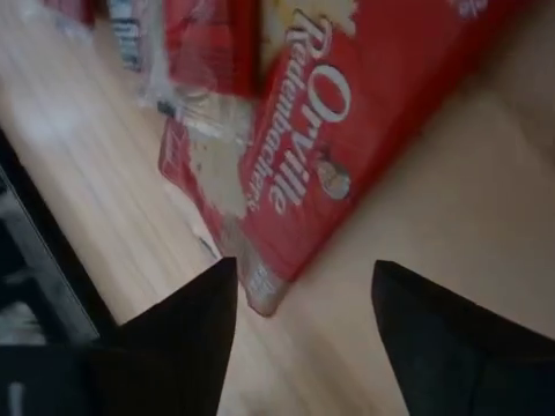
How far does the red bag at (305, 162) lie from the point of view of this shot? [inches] around 5.0 inches
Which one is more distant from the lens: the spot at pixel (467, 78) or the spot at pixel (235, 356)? the spot at pixel (235, 356)
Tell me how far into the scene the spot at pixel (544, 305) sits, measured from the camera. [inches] around 4.3 inches
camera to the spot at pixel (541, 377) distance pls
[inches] around 1.9 inches
